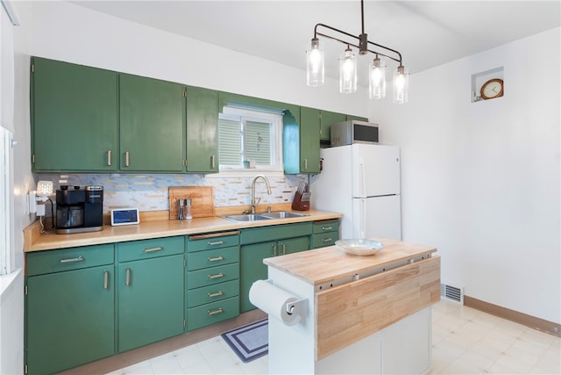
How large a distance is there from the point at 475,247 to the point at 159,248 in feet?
10.2

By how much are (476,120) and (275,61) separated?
226cm

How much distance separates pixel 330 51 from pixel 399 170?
1688 mm

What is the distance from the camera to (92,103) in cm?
220

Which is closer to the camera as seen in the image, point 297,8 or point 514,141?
point 297,8

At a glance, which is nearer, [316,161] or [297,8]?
[297,8]

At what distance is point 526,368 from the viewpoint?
2057mm

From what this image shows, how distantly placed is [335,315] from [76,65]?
247cm

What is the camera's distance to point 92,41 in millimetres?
2322

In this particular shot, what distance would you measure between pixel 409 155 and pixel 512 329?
2036 millimetres

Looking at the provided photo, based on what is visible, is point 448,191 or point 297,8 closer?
point 297,8

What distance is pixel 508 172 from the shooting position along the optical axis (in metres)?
2.79

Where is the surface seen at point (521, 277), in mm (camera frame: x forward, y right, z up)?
(2721, 2270, -852)

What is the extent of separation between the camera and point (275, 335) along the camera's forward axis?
164 centimetres

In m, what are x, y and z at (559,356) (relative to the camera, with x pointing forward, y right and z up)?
(2.21, 2.14, -1.29)

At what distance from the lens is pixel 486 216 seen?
9.69 ft

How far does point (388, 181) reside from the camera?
3.49m

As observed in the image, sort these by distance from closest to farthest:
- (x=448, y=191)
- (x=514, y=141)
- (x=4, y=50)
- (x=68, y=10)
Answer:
(x=4, y=50), (x=68, y=10), (x=514, y=141), (x=448, y=191)

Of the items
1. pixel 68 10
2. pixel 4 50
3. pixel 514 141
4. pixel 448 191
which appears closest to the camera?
pixel 4 50

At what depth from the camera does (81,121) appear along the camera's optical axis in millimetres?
2154

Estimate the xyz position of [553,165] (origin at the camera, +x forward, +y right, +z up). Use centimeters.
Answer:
(253, 239, 19)

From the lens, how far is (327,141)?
12.4 feet

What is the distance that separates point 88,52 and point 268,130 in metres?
1.94
